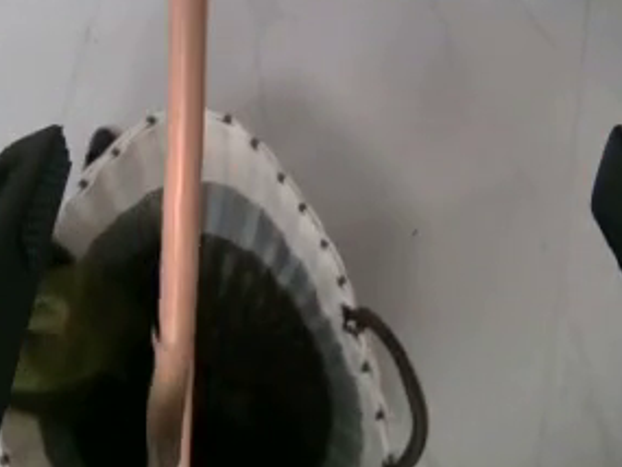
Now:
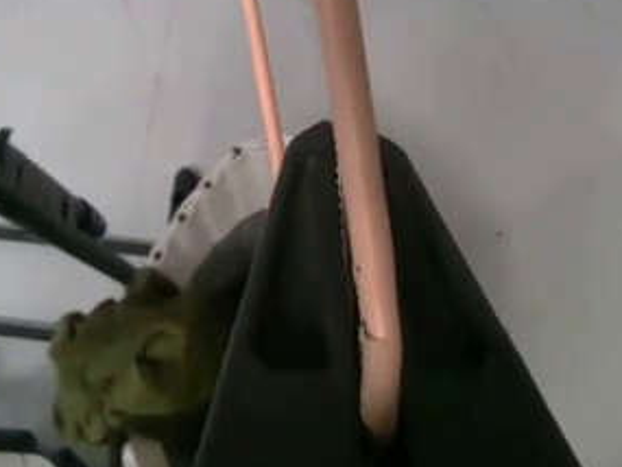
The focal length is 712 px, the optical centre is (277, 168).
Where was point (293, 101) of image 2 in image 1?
[225, 78]
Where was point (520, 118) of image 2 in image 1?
[451, 121]
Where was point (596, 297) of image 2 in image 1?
[501, 307]
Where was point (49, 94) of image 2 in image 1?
out of view
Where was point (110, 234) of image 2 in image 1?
hidden
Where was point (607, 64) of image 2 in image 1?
[542, 78]
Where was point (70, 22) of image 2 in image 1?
out of view
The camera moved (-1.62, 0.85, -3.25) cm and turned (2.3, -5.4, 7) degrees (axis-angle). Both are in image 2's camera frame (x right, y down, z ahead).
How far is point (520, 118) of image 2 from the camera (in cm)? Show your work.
Match in image 1: (451, 121)
Lens distortion: small
Without the rotation = (451, 121) rotated by (-2.3, 5.4, -7) degrees = (518, 123)
Parallax in y = 123 − 118 = 5 px, too small to triangulate
Estimated depth ≈ 118.9 cm
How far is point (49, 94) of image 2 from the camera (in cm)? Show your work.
Match in image 1: out of view, so can't triangulate
Estimated depth ≈ 120.2 cm
